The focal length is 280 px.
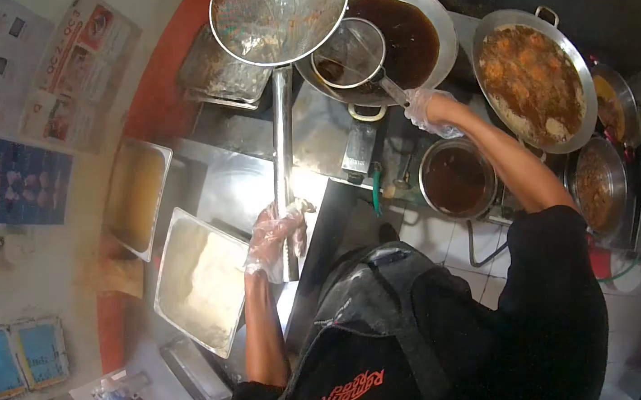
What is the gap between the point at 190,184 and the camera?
81.3 centimetres

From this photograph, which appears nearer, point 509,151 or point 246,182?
point 509,151

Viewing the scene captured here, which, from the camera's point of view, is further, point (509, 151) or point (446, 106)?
point (446, 106)

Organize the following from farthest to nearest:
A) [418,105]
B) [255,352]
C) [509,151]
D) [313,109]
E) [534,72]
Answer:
1. [313,109]
2. [534,72]
3. [418,105]
4. [255,352]
5. [509,151]

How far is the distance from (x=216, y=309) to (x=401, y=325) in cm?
63.1

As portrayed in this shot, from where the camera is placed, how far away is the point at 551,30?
1.813ft

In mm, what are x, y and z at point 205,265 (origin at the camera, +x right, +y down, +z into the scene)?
(-341, 198, 762)

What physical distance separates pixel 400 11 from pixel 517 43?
15.35 inches

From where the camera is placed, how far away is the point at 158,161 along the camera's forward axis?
80.2 centimetres

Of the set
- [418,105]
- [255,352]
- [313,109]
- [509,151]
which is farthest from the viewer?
[313,109]

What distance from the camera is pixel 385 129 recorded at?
3.021ft

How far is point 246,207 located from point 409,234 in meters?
1.009

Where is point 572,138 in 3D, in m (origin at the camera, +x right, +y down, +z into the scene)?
(0.743, -0.163, 0.553)

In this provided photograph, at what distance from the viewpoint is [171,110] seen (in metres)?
0.923

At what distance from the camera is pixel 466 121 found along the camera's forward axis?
390mm

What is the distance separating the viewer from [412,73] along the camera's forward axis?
72.4 centimetres

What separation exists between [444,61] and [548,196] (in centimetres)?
53.3

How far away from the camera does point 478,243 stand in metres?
1.329

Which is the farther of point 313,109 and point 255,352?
point 313,109

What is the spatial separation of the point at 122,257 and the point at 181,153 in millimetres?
432

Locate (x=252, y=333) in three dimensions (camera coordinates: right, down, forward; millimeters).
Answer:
(-116, 228, 424)

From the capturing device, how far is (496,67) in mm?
615

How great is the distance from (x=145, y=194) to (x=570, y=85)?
4.720 ft
